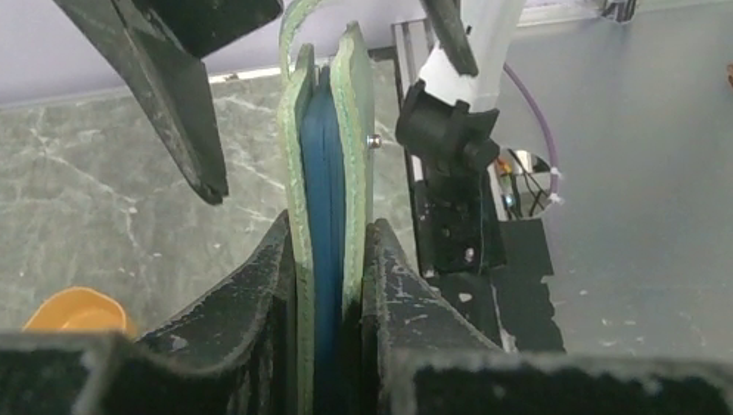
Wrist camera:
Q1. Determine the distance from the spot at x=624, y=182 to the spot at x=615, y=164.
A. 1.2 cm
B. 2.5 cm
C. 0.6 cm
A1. B.

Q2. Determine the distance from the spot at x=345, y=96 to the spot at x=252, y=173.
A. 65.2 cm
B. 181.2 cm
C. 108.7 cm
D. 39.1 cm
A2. A.

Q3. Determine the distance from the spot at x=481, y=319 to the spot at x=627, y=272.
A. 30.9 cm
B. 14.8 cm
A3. B.

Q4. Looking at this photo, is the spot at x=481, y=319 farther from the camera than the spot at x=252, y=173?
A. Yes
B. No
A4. B.

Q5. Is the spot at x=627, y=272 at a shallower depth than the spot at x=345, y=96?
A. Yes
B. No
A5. B.

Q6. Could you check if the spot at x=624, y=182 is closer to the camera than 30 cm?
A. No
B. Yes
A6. A.

